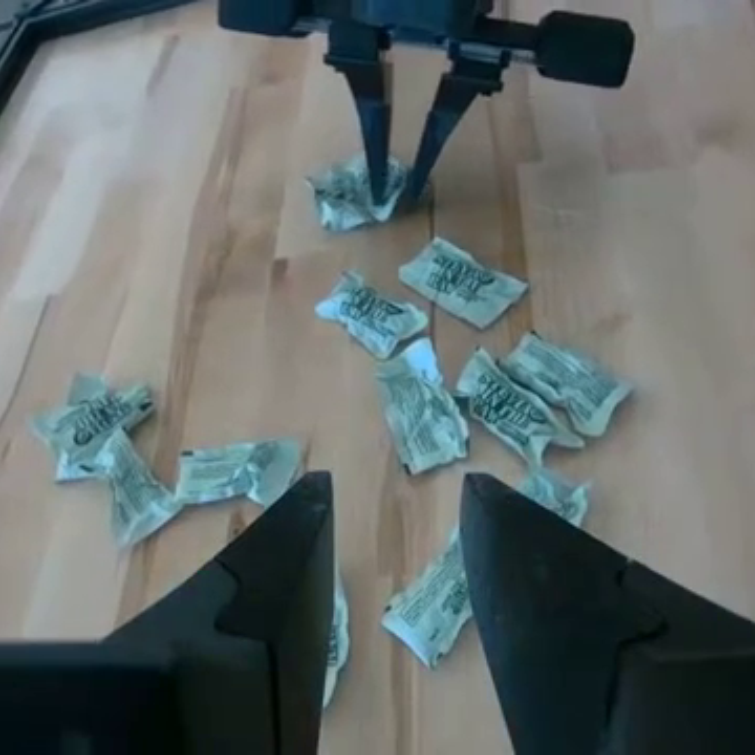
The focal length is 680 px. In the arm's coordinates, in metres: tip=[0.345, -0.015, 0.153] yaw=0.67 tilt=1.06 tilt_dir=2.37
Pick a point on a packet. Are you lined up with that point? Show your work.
Packet: pixel (353, 200)
Where the gripper would land if lowered straight down: (477, 723)
Offset right in the picture ≈ -0.031 m
Offset up in the picture ≈ 0.259 m
Picture right, in the arm's axes = (cos(yaw), sin(yaw)) = (cos(0.67), sin(0.67)) = (0.784, 0.621)
Picture up, in the arm's axes = (-sin(yaw), cos(yaw)) = (-0.621, 0.784)
Move = offset right × picture right + offset up × picture up = -0.031 × (0.784, 0.621) + 0.259 × (-0.621, 0.784) = (-0.185, 0.184) m
Target = tip + move = (0.345, -0.015) + (-0.185, 0.184) = (0.160, 0.169) m
Length of the move = √((-0.185)² + 0.184²) = 0.261 m
Lined up (within 0.02 m)? 0.261 ≥ 0.02, so no
